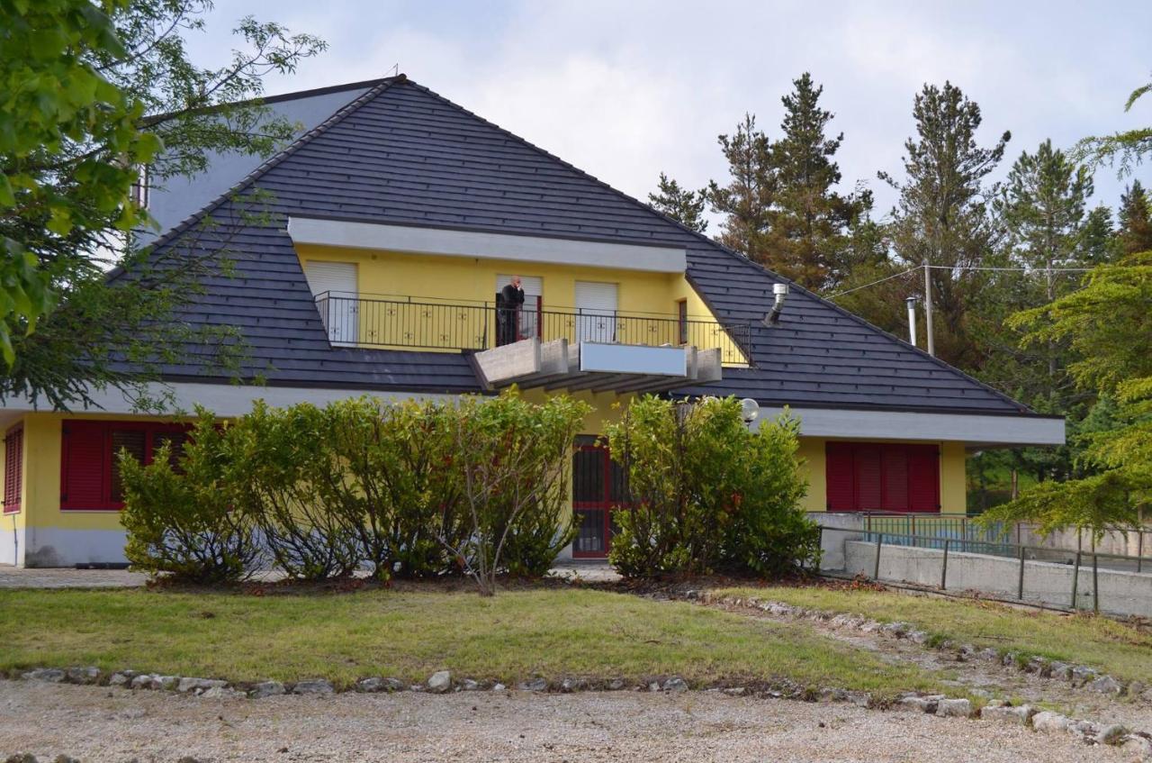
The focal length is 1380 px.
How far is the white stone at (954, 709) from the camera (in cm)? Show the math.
Edges: (936, 707), (973, 708)
Actual size ≈ 25.3 cm
Size in pixels = √((973 - 936)² + (708 - 707)²) = 37 px
Depth = focal length · actual size / size in pixels = 1380 · 25.3 / 37 = 943.6 cm
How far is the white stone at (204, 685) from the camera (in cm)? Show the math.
Edges: (178, 683), (227, 685)
Actual size ≈ 35.3 cm
Size in pixels = √((227 - 178)² + (685 - 683)²) = 49 px
Depth = focal length · actual size / size in pixels = 1380 · 35.3 / 49 = 994.2 cm
